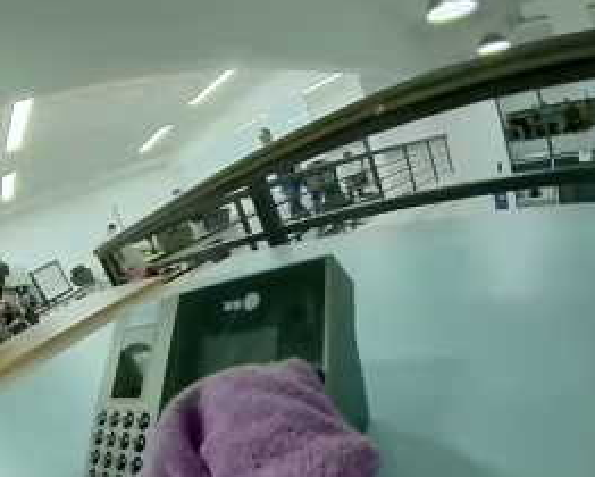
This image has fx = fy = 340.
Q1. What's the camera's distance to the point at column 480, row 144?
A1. 653.0 centimeters

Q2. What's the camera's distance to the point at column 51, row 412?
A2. 33.1 centimeters

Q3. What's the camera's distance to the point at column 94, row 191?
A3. 556.8 centimeters

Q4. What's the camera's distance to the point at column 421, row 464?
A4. 13.5 centimeters

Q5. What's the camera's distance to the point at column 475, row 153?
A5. 657.2 centimeters

